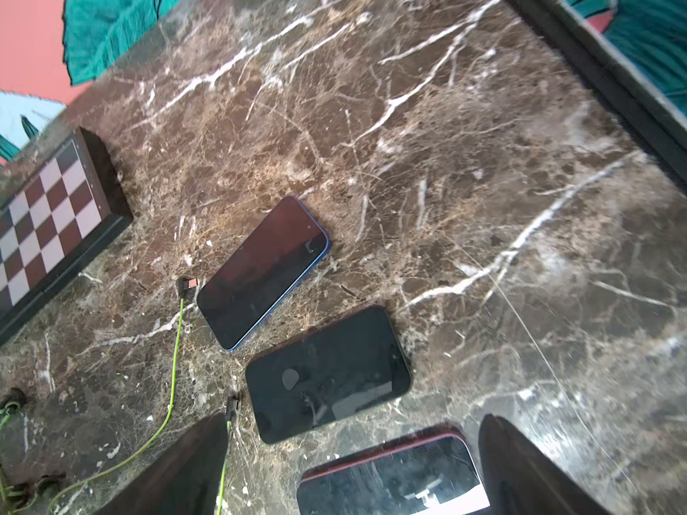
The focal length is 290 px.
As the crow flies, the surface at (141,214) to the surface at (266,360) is 24 centimeters.
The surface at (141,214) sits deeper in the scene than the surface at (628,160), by 15 centimeters.
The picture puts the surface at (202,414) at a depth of 29 centimeters.
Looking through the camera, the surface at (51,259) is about 35 centimeters away.
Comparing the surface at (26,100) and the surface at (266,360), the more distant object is the surface at (26,100).
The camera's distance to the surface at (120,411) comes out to 32 centimeters.
